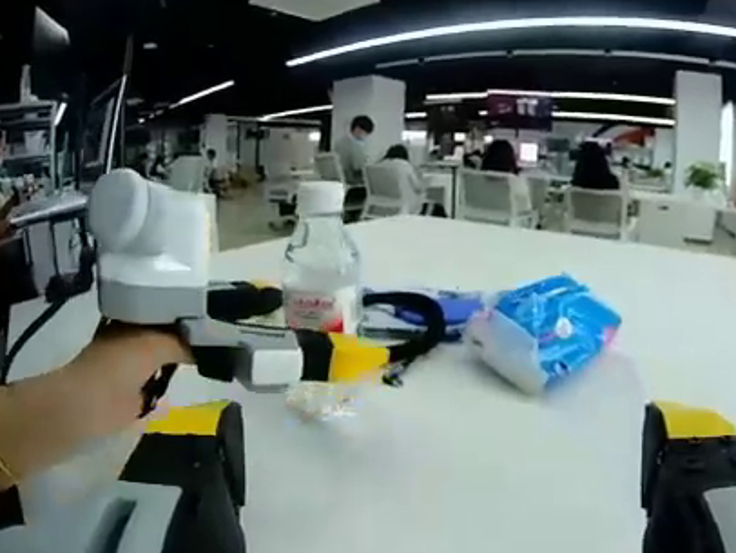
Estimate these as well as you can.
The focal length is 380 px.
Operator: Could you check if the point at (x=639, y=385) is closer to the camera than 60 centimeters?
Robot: yes
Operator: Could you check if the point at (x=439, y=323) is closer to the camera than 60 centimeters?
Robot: yes
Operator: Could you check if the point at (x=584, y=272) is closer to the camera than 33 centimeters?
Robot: no
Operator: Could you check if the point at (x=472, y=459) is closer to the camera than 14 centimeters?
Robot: no
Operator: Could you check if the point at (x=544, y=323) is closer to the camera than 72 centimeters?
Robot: yes
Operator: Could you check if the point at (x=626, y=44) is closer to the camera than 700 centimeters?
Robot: yes
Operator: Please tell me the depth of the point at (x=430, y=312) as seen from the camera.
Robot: It's about 44.3 centimeters away.
